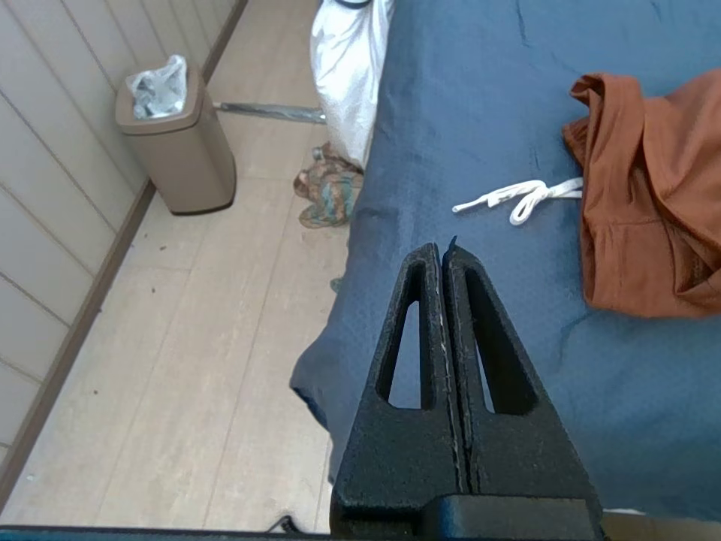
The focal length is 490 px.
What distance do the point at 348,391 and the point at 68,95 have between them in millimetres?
959

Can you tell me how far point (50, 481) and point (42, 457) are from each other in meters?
0.057

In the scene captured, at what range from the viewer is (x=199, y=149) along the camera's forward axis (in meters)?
1.184

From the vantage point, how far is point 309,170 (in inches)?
53.40

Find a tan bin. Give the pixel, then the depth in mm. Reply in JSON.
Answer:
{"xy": [179, 143], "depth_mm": 1151}

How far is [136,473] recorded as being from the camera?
100.4 centimetres

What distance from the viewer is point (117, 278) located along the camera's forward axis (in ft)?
4.106

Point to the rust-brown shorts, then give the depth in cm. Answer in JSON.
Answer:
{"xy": [712, 196], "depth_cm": 44.0}

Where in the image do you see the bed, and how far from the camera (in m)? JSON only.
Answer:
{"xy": [667, 421], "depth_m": 0.423}

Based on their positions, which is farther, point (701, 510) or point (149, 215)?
point (149, 215)

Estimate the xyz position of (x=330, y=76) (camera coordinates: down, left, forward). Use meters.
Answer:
(-0.409, 0.061, 1.050)

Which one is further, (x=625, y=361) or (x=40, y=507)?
(x=40, y=507)

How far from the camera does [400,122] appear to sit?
24.61 inches

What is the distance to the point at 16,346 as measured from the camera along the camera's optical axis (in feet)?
3.327

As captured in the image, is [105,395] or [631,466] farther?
[105,395]

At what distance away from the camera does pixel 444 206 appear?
1.723 feet

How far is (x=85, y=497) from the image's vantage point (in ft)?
3.270

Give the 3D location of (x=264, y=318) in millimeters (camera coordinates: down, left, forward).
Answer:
(112, 220, 1157)

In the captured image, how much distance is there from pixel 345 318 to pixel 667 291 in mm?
303

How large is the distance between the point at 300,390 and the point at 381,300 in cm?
17.3

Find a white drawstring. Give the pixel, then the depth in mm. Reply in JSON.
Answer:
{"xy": [534, 191], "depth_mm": 507}
